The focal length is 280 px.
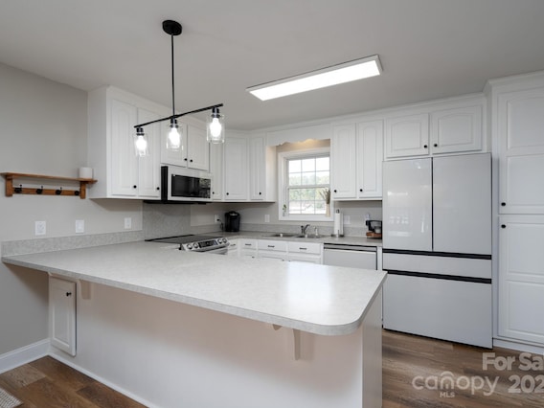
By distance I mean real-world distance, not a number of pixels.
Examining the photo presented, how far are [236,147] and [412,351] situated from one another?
3.21 metres

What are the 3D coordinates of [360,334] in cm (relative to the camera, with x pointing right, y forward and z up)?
(39, 121, -57)

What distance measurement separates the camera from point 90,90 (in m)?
2.72

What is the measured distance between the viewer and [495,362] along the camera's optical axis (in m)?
2.32

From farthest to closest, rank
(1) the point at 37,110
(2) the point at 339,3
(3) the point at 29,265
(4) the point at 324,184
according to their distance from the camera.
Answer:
(4) the point at 324,184 → (1) the point at 37,110 → (3) the point at 29,265 → (2) the point at 339,3

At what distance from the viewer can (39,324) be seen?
2438 millimetres

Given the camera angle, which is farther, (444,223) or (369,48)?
(444,223)

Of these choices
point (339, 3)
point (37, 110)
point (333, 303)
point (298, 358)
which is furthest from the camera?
point (37, 110)

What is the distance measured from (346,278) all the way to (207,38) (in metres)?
1.75

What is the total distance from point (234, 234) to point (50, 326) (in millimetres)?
2209

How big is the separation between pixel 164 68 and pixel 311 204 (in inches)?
103

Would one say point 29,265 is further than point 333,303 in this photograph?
Yes

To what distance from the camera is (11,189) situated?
7.25 ft

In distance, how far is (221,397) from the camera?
1.54 meters

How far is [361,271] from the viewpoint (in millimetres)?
1635

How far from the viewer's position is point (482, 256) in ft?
8.18

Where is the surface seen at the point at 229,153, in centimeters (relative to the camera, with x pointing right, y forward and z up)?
(-61, 407, 73)

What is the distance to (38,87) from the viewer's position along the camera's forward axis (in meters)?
2.40

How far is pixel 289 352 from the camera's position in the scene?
1.35 m

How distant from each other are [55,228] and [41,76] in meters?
1.30

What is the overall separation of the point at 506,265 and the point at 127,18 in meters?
3.49

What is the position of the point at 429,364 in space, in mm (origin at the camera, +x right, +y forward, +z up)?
(1279, 2261, -1301)

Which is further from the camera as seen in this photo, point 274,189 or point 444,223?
point 274,189
